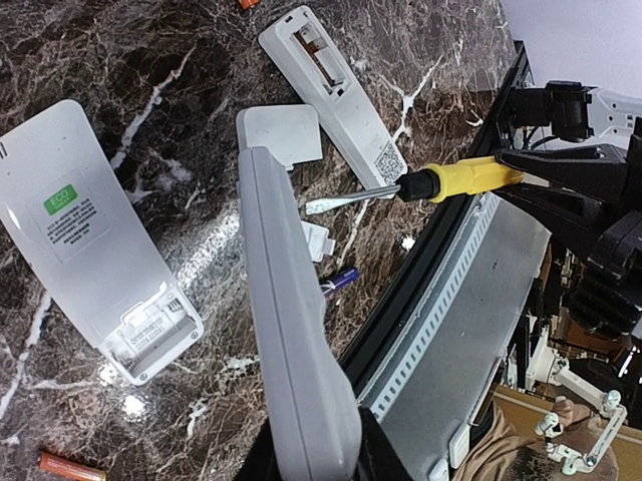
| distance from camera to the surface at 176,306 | 0.162 metres |
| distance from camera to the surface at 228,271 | 0.196 metres |
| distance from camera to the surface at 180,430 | 0.186 metres |
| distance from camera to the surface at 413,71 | 0.285 metres |
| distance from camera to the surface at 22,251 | 0.107 metres |
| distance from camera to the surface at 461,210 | 0.384 metres |
